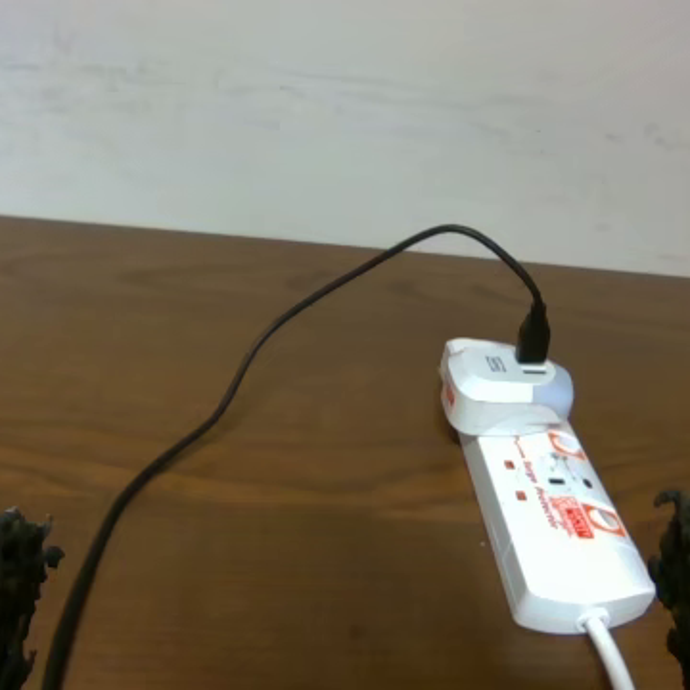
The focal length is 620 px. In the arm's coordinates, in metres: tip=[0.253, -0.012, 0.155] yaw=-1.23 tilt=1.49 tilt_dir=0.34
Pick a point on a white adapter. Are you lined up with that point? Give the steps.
White adapter: pixel (495, 374)
Where the gripper would land if it went straight down: below the picture
Error right in the picture ≈ 0.096 m
Error up in the picture ≈ 0.230 m
Picture right, in the arm's axes = (cos(yaw), sin(yaw)) = (cos(-1.23), sin(-1.23)) = (0.334, -0.942)
Picture up, in the arm's axes = (-sin(yaw), cos(yaw)) = (0.942, 0.334)
Move = error right * picture right + error up * picture up = 0.096 * (0.334, -0.942) + 0.230 * (0.942, 0.334) = (0.249, -0.014) m
Goal = tip + move = (0.253, -0.012) + (0.249, -0.014) = (0.502, -0.026) m
Length of the move = sqrt(0.249^2 + (-0.014)^2) = 0.249 m
Lined up (within 0.02 m)? 0.249 >= 0.02, so no
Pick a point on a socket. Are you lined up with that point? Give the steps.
Socket: pixel (552, 518)
Where the gripper would land if it went straight down: below the picture
Error right in the picture ≈ 0.115 m
Error up in the picture ≈ 0.154 m
Picture right, in the arm's axes = (cos(yaw), sin(yaw)) = (cos(-1.23), sin(-1.23)) = (0.334, -0.942)
Picture up, in the arm's axes = (-sin(yaw), cos(yaw)) = (0.942, 0.334)
Move = error right * picture right + error up * picture up = 0.115 * (0.334, -0.942) + 0.154 * (0.942, 0.334) = (0.183, -0.057) m
Goal = tip + move = (0.253, -0.012) + (0.183, -0.057) = (0.436, -0.069) m
Length of the move = sqrt(0.183^2 + (-0.057)^2) = 0.192 m
Lined up (within 0.02 m)? 0.192 >= 0.02, so no
